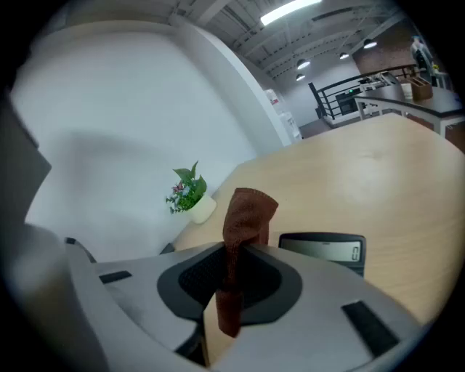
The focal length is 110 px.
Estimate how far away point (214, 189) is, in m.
0.656
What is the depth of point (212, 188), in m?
0.648
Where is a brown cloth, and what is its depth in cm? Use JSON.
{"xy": [251, 209], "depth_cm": 9.8}
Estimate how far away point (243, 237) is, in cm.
9.2
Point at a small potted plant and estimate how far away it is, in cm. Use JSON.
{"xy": [187, 197], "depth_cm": 38.7}
